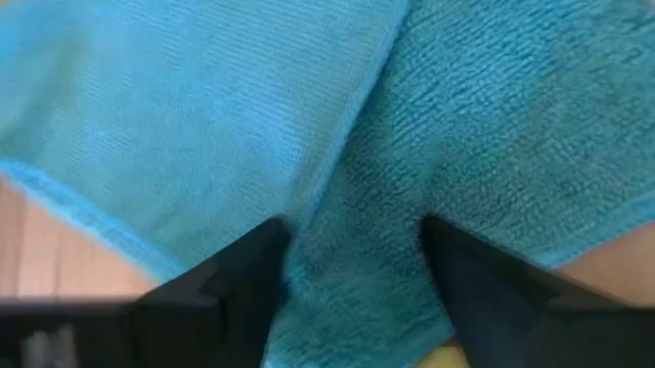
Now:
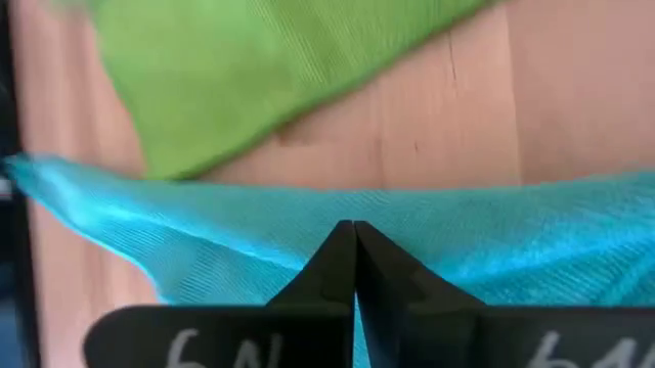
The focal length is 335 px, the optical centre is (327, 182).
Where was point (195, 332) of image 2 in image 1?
on the gripper
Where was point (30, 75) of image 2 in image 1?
out of view
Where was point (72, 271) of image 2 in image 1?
out of view
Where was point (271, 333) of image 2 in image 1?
on the gripper
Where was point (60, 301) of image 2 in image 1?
out of view
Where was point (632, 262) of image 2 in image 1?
out of view
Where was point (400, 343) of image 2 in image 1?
on the gripper
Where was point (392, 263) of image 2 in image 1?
on the gripper
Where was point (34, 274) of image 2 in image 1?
out of view
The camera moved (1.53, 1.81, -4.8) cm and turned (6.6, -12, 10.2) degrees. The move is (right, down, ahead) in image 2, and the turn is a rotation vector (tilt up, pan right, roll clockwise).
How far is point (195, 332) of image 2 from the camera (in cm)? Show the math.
Same point in image 1: it moves with the camera, so can't triangulate
Depth: about 3.4 cm
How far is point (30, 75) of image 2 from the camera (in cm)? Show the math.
Same point in image 1: out of view, so can't triangulate
Depth: about 24.5 cm
